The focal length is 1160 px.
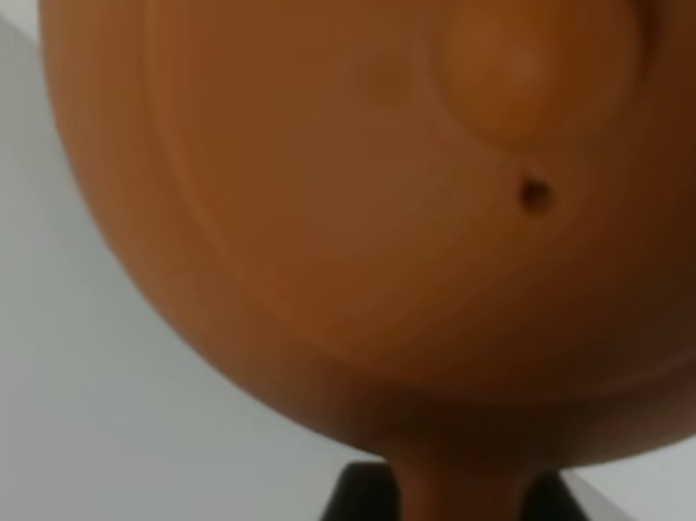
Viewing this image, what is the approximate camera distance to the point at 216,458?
466 mm

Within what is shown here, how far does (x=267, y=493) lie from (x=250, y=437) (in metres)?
0.02

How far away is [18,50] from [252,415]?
18.3cm

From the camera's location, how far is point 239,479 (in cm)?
46.6

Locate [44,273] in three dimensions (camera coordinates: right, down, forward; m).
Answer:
(-0.121, 0.005, 0.477)

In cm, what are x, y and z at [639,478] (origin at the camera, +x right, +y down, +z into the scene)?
(9.2, 6.9, 36.7)

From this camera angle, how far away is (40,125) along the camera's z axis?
0.49 metres

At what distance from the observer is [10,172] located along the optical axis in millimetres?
486

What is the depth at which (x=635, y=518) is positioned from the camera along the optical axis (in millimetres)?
392

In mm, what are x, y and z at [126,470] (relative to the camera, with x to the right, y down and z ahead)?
(-86, 81, 463)

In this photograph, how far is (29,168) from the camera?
0.49m

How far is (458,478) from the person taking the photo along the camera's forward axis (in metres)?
0.10

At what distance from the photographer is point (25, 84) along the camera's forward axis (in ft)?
1.62

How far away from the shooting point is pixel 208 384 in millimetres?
473
